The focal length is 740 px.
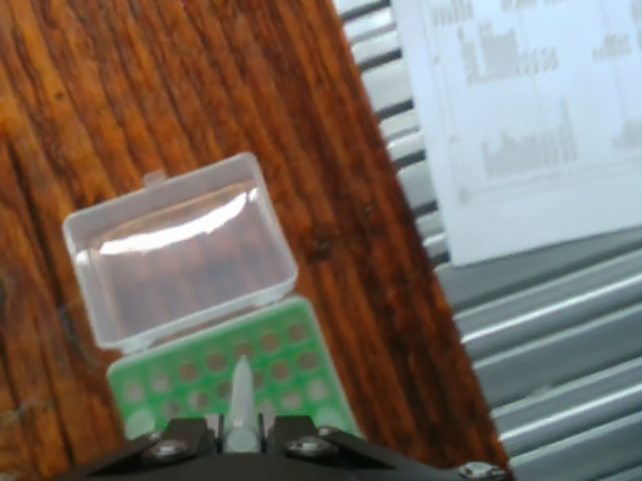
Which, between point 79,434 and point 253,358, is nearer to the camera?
point 253,358

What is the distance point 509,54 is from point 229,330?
0.308 meters

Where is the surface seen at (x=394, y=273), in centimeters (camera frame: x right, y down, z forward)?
(5.5, 2.4, 56.2)

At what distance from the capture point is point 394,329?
56.4 centimetres

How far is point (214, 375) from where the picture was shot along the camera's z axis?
41.7 cm

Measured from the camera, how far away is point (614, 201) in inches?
22.68

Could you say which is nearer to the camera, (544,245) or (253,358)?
(253,358)

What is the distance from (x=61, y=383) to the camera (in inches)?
21.29

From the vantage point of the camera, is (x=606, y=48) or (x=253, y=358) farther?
(x=606, y=48)

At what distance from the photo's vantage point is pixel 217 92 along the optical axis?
545 millimetres

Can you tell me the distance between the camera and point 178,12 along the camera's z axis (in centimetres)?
54.1

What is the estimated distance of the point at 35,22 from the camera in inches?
20.90

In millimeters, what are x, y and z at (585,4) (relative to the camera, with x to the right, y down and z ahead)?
(196, -176, 571)

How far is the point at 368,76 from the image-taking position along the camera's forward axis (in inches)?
21.95

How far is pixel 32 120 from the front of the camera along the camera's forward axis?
0.532 meters

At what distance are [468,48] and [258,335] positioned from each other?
11.14 inches

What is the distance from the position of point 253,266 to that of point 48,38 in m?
0.230

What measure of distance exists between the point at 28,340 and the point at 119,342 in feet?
0.510

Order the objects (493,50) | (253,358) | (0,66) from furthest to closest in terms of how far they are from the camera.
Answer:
1. (493,50)
2. (0,66)
3. (253,358)

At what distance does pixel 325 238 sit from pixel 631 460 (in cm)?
28.4

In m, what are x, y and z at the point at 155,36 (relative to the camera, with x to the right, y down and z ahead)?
(-0.123, -0.151, 0.540)

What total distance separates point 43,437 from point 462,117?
393 mm

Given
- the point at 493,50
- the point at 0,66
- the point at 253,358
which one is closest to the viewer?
the point at 253,358
